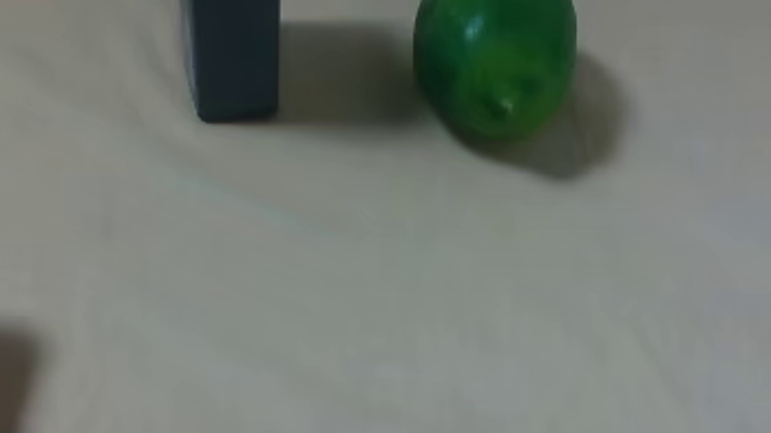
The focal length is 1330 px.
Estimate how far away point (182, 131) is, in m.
0.53
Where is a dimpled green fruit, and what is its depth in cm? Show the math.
Location: (495, 20)
Edges: (414, 44), (575, 44)
Apparent size = 575 - 414 = 161 px
Physical size: about 6.1 cm
Depth = focal length * physical size / apparent size = 1330 * 6.1 / 161 = 50.4 cm
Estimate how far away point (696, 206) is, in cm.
51.3
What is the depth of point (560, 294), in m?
0.48
